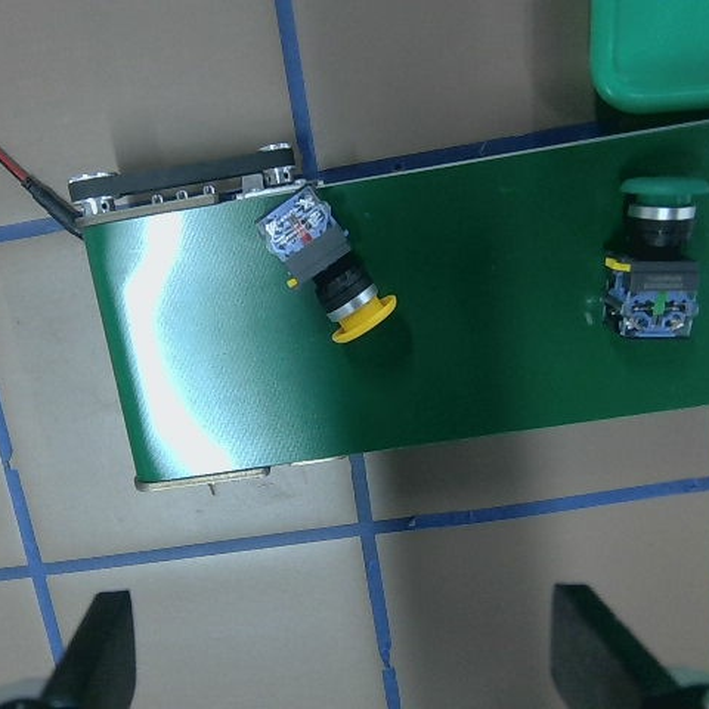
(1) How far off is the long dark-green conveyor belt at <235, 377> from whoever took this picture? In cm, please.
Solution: The camera is 38.1 cm from the long dark-green conveyor belt.
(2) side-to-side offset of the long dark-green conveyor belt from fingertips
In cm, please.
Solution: 4.1 cm to the left, roughly.
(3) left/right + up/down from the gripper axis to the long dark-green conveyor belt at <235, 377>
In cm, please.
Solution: Aligning the claw with the long dark-green conveyor belt at <235, 377> in the tool frame takes 4.1 cm to the left and 2.1 cm up.
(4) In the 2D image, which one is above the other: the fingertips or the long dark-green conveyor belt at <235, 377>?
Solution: In the 2D image, the long dark-green conveyor belt at <235, 377> is above the fingertips.
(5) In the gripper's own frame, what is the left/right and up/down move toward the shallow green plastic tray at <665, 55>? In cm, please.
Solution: 20.8 cm to the right and 20.5 cm up, then it's aligned.
